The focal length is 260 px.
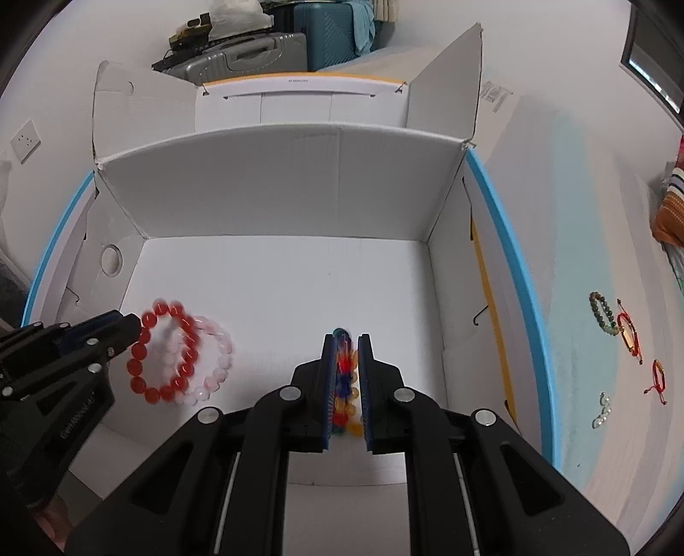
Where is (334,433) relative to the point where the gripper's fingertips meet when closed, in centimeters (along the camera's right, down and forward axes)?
(-1.1, 7.7, 3.9)

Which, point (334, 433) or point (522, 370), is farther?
point (334, 433)

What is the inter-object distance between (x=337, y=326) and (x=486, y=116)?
667 mm

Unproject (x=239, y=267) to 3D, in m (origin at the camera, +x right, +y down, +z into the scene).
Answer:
(-0.103, -0.010, 0.232)

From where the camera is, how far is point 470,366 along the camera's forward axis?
15.5 cm

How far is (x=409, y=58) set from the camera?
2.261 ft

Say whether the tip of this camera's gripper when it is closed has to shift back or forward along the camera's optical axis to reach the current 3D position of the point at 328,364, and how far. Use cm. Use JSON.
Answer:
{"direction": "back", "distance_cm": 3.6}

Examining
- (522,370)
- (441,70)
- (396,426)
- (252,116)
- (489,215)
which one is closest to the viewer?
(396,426)

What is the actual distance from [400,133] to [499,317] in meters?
0.133

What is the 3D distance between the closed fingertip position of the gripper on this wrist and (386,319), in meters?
0.091

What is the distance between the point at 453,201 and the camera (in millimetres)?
188

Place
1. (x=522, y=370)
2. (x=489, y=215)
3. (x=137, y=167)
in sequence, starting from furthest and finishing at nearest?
1. (x=137, y=167)
2. (x=489, y=215)
3. (x=522, y=370)

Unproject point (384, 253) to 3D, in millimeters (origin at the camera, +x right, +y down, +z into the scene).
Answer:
(34, -23, 248)

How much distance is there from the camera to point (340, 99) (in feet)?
1.073

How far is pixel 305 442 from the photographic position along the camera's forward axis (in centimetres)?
6.1

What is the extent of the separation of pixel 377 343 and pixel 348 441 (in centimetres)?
8.1

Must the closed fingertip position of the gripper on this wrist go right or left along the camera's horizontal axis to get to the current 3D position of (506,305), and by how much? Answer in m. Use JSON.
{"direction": "right", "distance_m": 0.080}

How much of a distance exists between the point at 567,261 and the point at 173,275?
485mm

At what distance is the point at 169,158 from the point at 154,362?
0.564 feet

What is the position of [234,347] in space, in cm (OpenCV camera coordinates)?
(-9.3, 5.6, 19.5)

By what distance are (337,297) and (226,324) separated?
0.099 m

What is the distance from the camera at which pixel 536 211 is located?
32.2 cm

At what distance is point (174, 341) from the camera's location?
18.4 centimetres

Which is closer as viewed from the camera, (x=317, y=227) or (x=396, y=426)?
(x=396, y=426)

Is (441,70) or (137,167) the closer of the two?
(137,167)

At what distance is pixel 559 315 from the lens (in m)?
0.226

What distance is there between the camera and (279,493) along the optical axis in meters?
0.041
